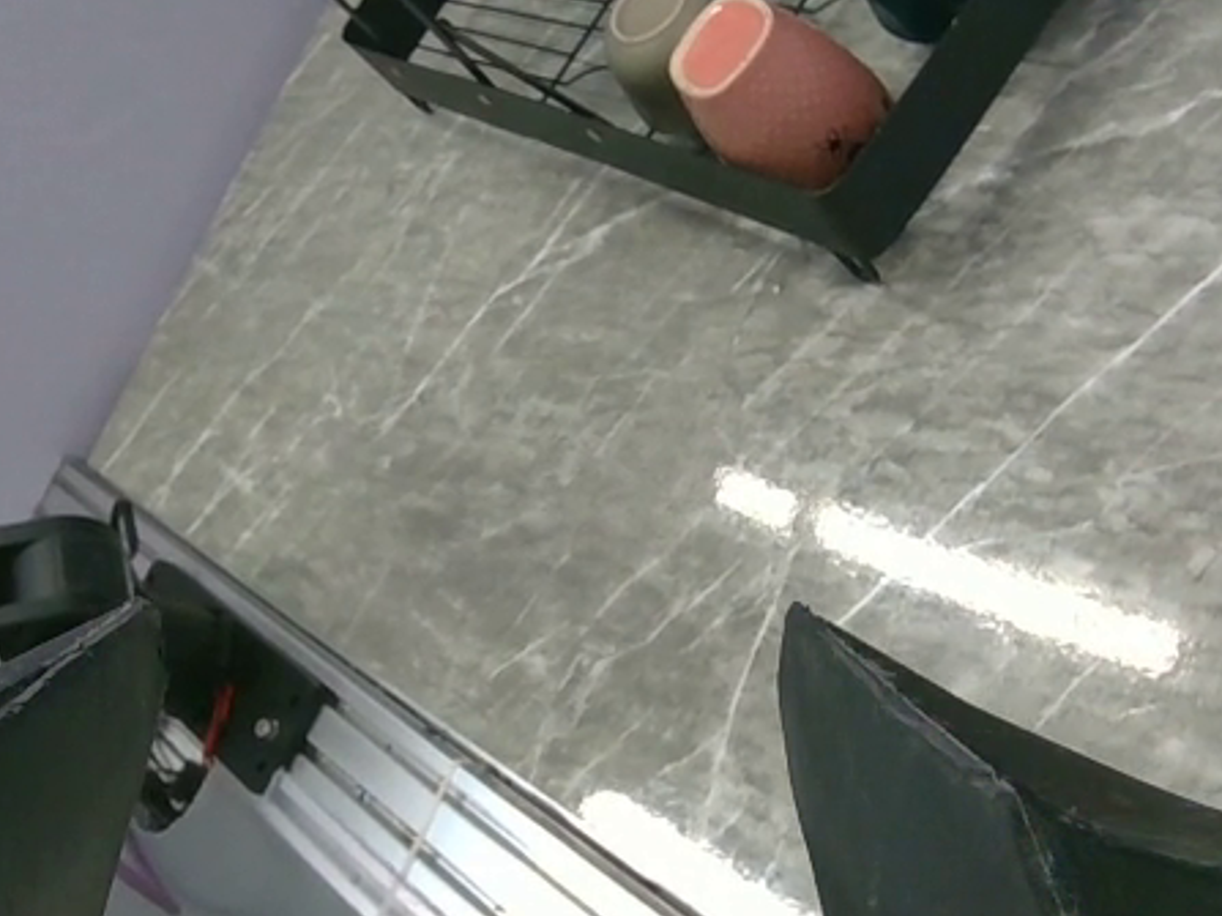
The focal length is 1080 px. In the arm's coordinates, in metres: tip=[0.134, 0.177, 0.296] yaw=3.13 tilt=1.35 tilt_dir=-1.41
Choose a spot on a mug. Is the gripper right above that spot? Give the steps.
Mug: at (654, 12)
Spot straight below the gripper: (1028, 841)
Error right in the picture: about -0.074 m
Error up in the picture: about 0.367 m
Picture right, in the arm's axes = (cos(yaw), sin(yaw)) = (cos(3.13), sin(3.13)) = (-1.000, 0.012)
Picture up, in the arm's axes = (-sin(yaw), cos(yaw)) = (-0.012, -1.000)
Move = error right * picture right + error up * picture up = -0.074 * (-1.000, 0.012) + 0.367 * (-0.012, -1.000) = (0.070, -0.368) m
New position = tip + move = (0.134, 0.177) + (0.070, -0.368) = (0.204, -0.191) m
Distance to move = sqrt(0.070^2 + (-0.368)^2) = 0.375 m
Lined up (within 0.02 m)? 0.375 >= 0.02, so no
